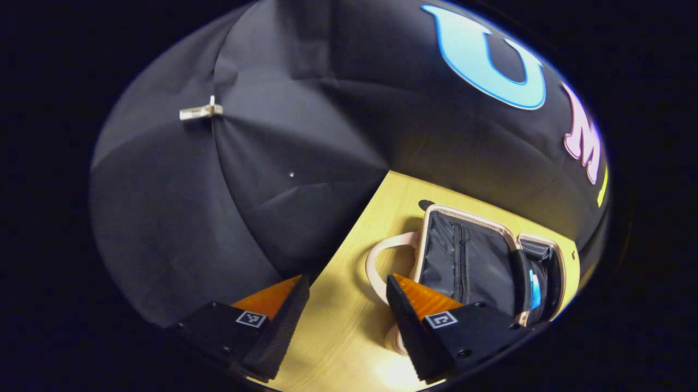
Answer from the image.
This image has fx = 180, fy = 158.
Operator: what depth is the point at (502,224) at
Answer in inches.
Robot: Around 14.8 in.
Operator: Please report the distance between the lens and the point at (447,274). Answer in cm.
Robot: It's about 22.8 cm away.
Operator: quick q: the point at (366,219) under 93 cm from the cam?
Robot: Yes.
